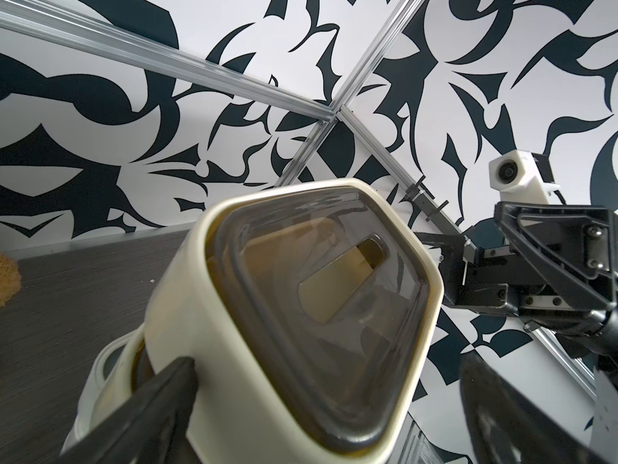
**Estimate the distance between the camera and the spot at (505, 106).**
58.2 cm.

**Distance from camera to the spot at (445, 9): does it exceed 30 cm? Return a boolean.**
True

**In the actual world, the spot at (370, 131) is how far from the spot at (447, 421)?**
79.2 cm.

**How far does the camera sit from the spot at (206, 382)?**
10.0 cm.

**Would you say the spot at (370, 131) sits under 50 cm away from the camera? Return a boolean.**
False

**Camera distance of the spot at (55, 241)?**
57.3 cm.

